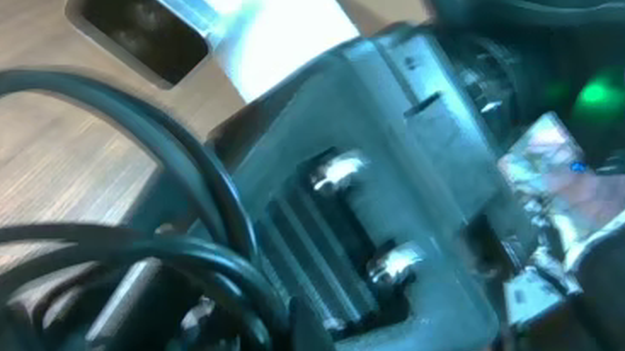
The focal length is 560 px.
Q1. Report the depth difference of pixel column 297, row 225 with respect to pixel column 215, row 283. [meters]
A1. It's 0.028 m deeper.

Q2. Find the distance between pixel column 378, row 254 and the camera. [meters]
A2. Close to 0.113 m.

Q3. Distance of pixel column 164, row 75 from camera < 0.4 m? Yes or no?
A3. Yes.

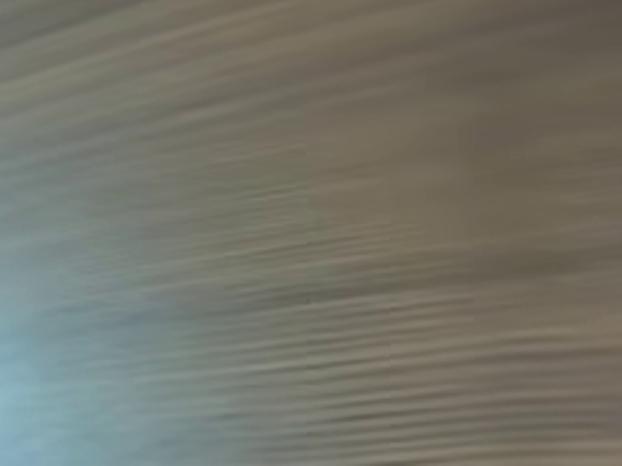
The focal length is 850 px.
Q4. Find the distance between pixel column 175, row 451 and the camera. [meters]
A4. Close to 0.211 m.

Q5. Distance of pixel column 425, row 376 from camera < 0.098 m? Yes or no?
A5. No.

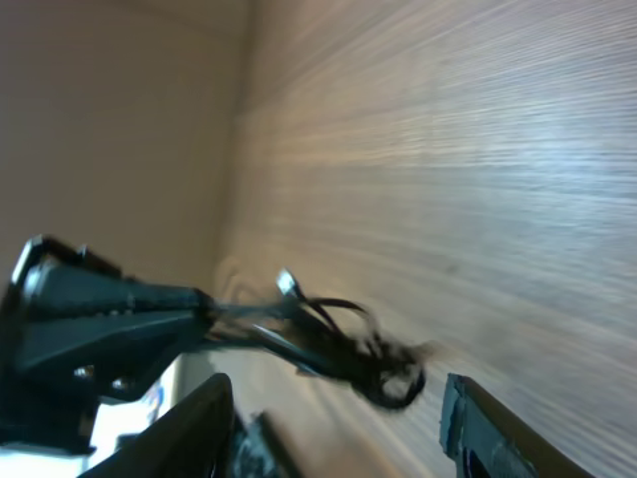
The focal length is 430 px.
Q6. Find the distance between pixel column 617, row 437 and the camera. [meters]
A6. Close to 0.193 m.

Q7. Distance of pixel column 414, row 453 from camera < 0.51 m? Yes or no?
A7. Yes.

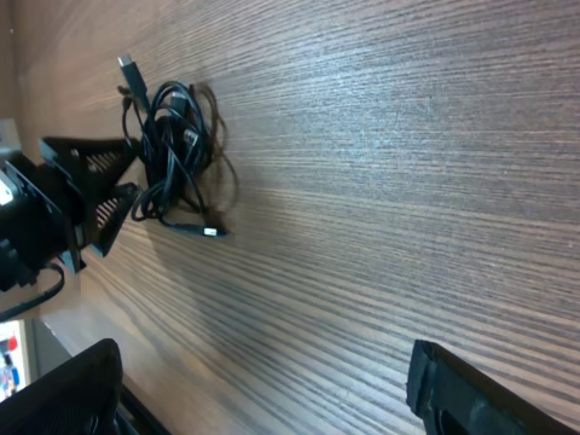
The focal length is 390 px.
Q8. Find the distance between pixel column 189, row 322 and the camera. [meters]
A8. Close to 0.353 m.

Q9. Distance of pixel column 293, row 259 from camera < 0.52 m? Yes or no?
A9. Yes.

